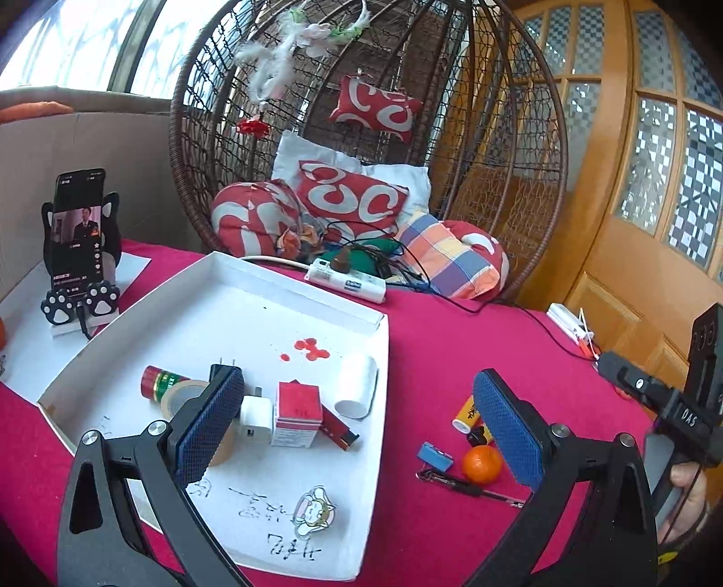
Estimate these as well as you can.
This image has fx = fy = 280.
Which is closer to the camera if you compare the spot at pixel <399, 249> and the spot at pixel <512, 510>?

The spot at pixel <512, 510>.

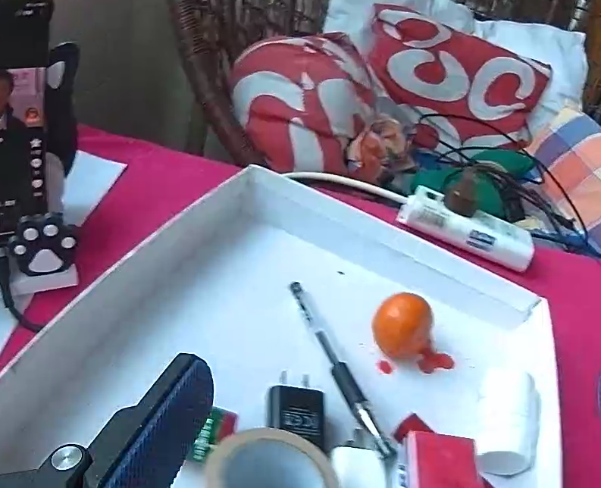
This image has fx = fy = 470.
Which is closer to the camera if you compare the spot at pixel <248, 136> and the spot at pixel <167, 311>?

The spot at pixel <167, 311>.

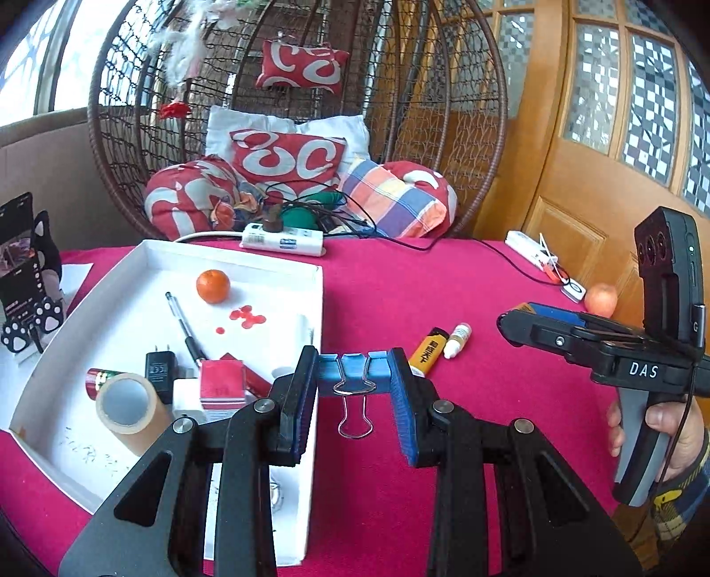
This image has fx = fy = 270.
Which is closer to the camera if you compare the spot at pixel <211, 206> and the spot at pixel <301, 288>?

The spot at pixel <301, 288>.

